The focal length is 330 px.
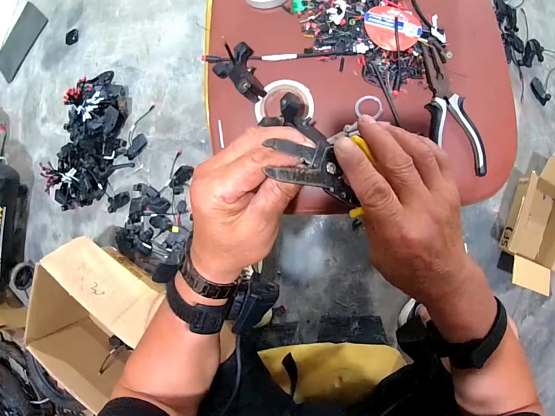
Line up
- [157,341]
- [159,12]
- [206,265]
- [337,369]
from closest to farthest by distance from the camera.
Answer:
[206,265]
[157,341]
[337,369]
[159,12]

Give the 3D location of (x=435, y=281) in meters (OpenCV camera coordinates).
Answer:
(0.121, 0.058, 0.228)

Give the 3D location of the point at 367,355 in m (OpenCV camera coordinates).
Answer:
(0.166, 0.274, 0.548)

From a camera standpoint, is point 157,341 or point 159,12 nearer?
point 157,341

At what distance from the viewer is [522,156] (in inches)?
27.89

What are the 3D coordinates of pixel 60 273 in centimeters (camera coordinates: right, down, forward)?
(-49.3, 16.5, 63.1)

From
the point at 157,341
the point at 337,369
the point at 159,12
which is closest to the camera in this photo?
the point at 157,341

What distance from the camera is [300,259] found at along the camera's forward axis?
2.703ft

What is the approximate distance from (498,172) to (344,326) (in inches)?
21.37

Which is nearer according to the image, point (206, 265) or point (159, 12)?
point (206, 265)

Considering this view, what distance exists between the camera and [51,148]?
37.16 inches

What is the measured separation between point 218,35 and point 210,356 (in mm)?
374

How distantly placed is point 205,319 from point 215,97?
253mm

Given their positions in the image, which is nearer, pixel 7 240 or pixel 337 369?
pixel 337 369

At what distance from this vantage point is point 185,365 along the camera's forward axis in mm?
292

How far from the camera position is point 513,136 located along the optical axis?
0.317 metres

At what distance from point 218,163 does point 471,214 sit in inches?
29.94

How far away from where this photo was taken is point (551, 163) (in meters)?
0.592

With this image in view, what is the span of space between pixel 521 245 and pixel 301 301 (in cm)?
63.4

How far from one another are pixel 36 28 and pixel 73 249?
1012 millimetres

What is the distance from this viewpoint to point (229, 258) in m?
0.247

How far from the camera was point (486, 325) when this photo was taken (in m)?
0.234

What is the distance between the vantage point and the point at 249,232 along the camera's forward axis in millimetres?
233
